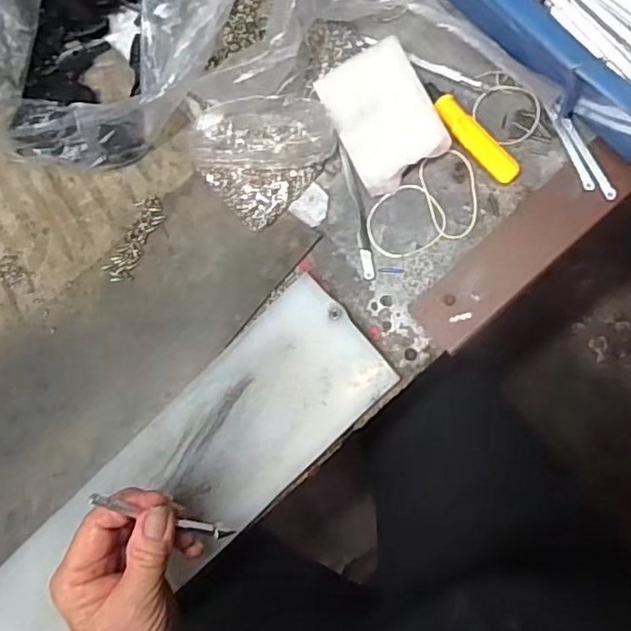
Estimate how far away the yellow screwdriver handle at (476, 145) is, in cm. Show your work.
Opposite edges: (436, 100), (514, 179)
Real size ≈ 7.2 cm
Size in the image = sqrt((514 - 436)^2 + (179 - 100)^2) = 111 px
Focal length ≈ 610 px
Depth = focal length * real size / size in the image = 610 * 7.2 / 111 = 39.6 cm
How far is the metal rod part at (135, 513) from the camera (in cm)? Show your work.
Opposite edges: (89, 498), (231, 536)
Real size ≈ 8.1 cm
Size in the image = sqrt((231 - 89)^2 + (536 - 498)^2) = 147 px
Depth = focal length * real size / size in the image = 610 * 8.1 / 147 = 33.6 cm
